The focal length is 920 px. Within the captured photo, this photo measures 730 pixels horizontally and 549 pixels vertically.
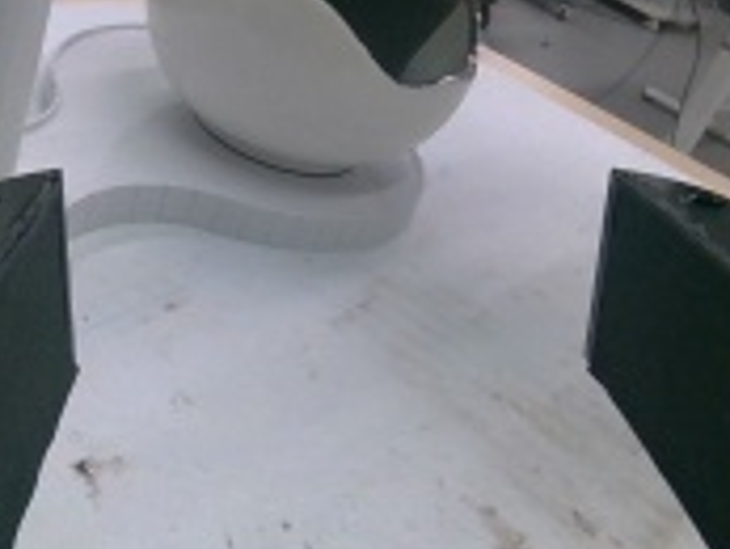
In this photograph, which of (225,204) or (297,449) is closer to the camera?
(297,449)

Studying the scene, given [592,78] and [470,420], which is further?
[592,78]

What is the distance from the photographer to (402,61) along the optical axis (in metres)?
0.318

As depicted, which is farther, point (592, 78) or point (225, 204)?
point (592, 78)

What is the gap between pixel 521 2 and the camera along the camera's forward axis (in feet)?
12.416

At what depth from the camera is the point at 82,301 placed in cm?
27.0

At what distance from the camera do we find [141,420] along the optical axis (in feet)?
0.789

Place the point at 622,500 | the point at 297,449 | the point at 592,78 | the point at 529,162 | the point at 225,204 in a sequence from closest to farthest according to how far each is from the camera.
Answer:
1. the point at 297,449
2. the point at 622,500
3. the point at 225,204
4. the point at 529,162
5. the point at 592,78

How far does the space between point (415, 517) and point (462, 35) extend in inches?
7.27

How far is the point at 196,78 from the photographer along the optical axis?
33.0 cm

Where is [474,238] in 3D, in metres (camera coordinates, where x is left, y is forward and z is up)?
(-0.047, 0.411, 0.016)

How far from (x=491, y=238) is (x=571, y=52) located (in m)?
3.169

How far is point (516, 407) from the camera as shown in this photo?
0.316 m

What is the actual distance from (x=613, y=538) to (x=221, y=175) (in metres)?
0.178

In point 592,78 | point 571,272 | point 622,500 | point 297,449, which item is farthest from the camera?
point 592,78

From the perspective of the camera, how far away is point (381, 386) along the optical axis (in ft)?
0.967

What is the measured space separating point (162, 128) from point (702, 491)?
29.2 centimetres

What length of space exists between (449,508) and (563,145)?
0.349 meters

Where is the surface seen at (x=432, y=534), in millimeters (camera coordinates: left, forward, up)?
(-17, 250, -68)

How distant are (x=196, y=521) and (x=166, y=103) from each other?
20.4cm

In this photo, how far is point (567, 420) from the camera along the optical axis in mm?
322

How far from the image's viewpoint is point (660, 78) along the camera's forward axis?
3512 mm

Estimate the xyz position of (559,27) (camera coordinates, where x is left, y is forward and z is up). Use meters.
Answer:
(-0.751, 3.670, 0.975)
